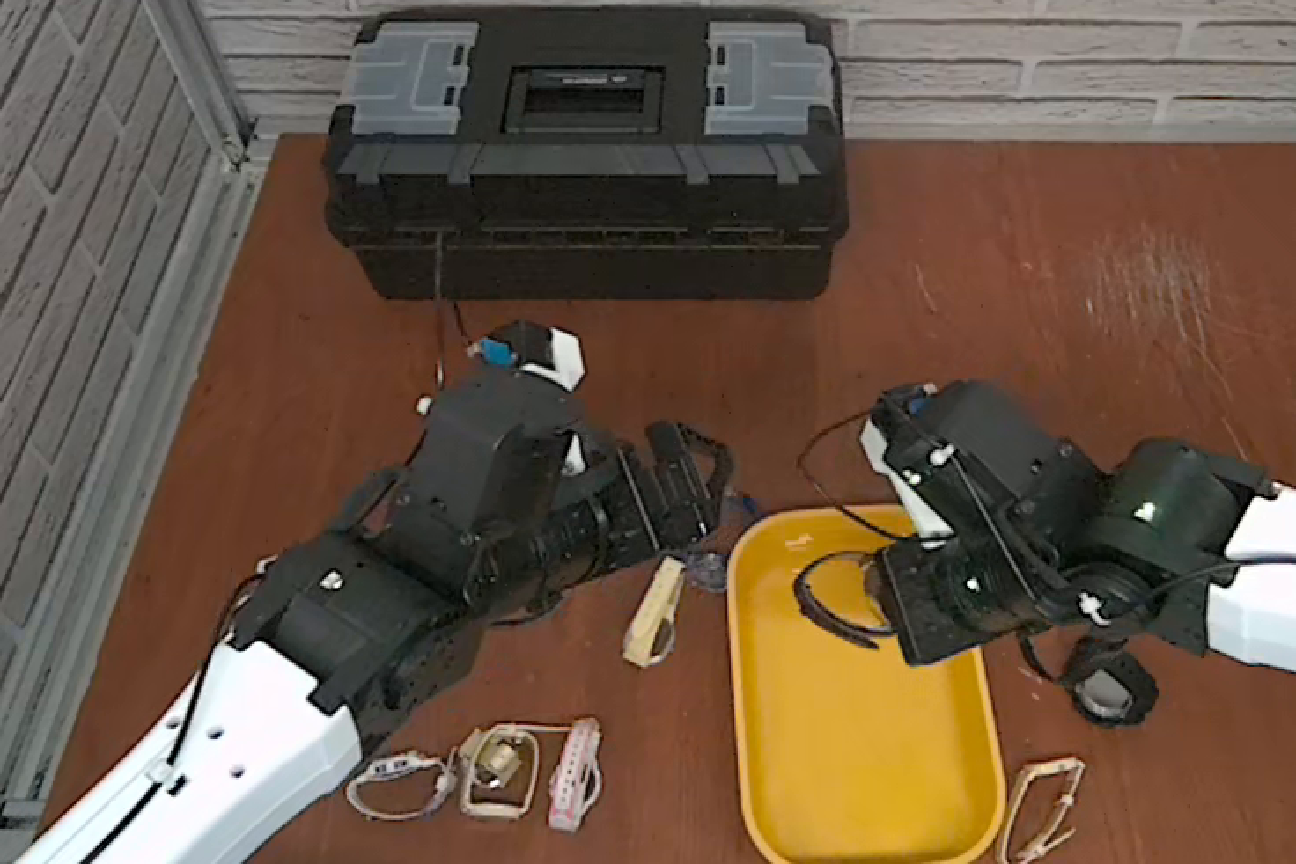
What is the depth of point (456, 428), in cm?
56.1
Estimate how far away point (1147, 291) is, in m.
1.119
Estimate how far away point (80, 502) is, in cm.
102.6
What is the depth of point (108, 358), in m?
1.060
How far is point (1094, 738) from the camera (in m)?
0.875
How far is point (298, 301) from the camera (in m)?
1.107
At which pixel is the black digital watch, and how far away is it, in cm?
(1108, 683), 84.7 cm
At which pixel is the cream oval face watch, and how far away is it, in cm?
(1039, 822), 83.4 cm
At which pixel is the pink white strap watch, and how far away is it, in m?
(578, 782), 0.817 m
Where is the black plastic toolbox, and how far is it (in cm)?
(544, 152), 97.3 cm
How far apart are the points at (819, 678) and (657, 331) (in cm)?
32.8
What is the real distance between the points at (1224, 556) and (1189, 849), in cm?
41.6
